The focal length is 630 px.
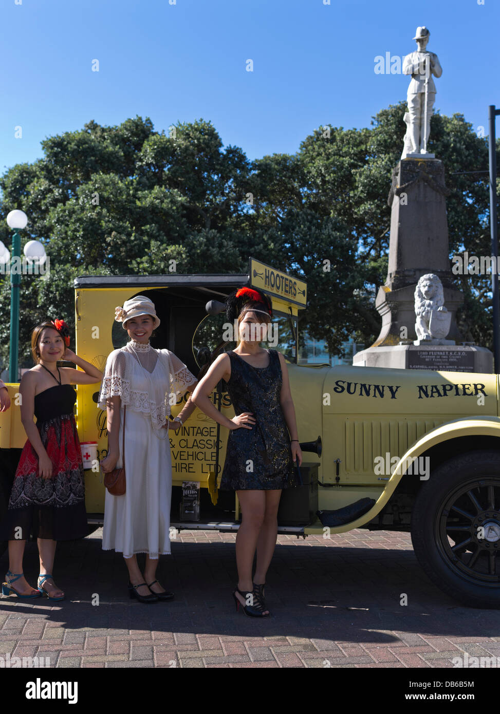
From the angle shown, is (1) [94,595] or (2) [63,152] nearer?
(1) [94,595]

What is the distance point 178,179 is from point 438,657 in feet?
62.6

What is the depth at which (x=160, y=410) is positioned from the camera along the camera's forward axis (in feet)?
14.3

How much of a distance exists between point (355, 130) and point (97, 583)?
74.7 feet

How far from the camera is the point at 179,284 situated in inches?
184

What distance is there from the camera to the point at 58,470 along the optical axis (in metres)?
4.41

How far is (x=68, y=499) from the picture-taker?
4.41 meters

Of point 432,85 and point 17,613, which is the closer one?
point 17,613

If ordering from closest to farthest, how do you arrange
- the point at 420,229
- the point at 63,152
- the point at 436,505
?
the point at 436,505
the point at 420,229
the point at 63,152

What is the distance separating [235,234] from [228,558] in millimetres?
15487

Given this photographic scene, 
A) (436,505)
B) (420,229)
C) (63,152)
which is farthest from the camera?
(63,152)

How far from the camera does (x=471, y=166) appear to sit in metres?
23.6

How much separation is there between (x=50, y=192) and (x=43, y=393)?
19387mm

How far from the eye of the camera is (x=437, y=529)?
13.5 ft

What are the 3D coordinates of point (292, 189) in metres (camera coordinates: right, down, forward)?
(1.63, -6.50, 24.52)

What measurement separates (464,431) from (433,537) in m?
0.71

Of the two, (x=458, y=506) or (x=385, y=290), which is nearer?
(x=458, y=506)

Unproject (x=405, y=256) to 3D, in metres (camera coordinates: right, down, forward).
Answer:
(3.62, -2.36, 14.77)

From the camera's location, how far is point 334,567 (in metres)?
5.24

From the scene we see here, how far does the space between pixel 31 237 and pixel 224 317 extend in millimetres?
19151

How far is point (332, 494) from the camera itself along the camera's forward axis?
4.47 m

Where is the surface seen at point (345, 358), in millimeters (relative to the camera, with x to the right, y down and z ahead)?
(4193, 79, 27766)

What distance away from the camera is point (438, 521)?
4102 millimetres
